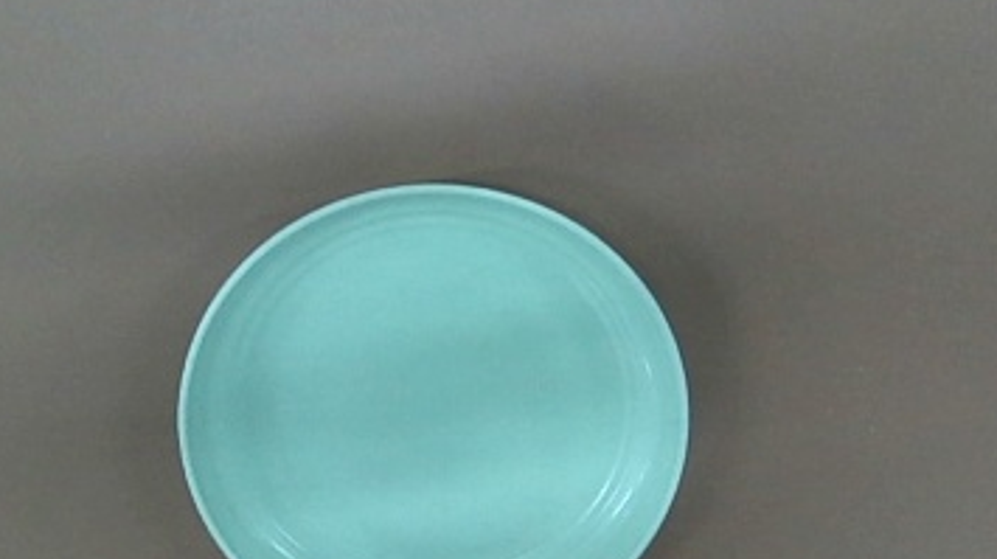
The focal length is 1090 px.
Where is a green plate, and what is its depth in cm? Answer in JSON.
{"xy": [436, 400], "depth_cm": 44.1}
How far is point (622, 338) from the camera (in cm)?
43.0
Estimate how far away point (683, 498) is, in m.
0.465
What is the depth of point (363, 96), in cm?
40.7
